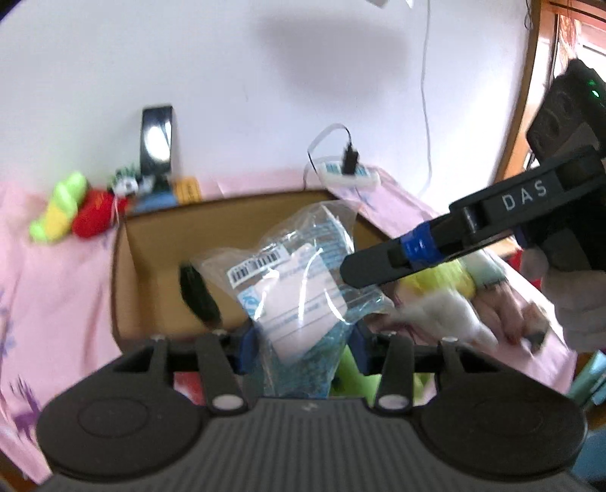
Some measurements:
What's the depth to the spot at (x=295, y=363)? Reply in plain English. The camera is separated from the spot at (x=295, y=363) by 0.131 m.
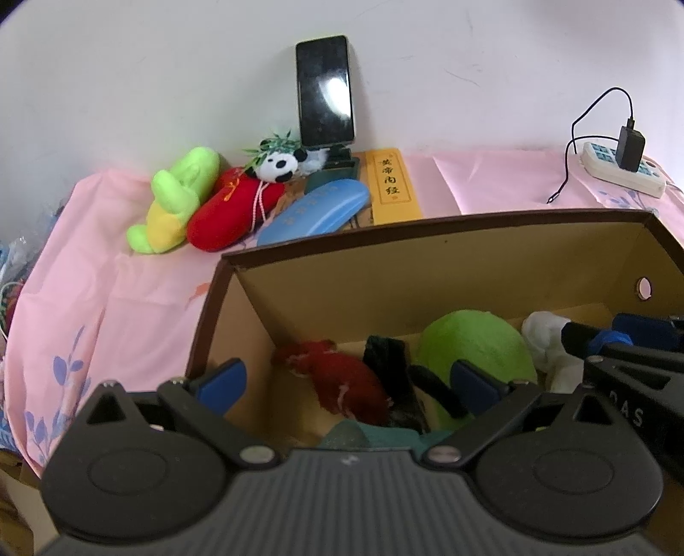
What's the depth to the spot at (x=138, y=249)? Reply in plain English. The camera is separated from the spot at (x=138, y=249) by 0.371 m.
